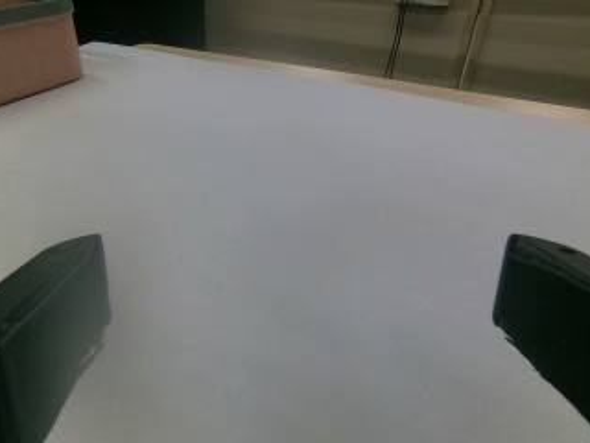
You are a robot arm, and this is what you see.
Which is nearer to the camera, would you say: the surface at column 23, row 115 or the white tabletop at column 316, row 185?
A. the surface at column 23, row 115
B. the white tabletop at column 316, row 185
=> B.
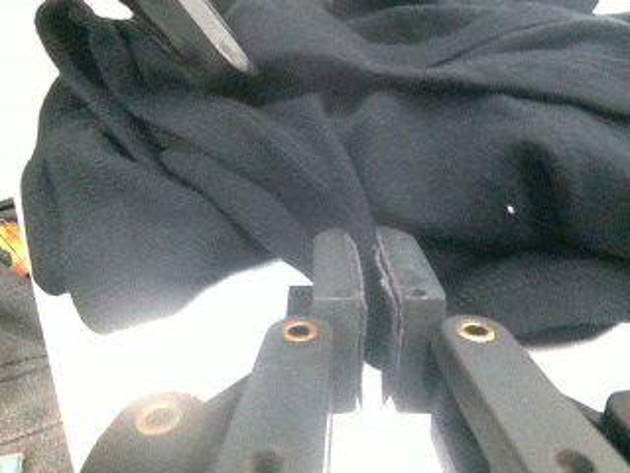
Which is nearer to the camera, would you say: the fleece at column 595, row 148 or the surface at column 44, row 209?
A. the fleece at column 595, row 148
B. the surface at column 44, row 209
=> A.
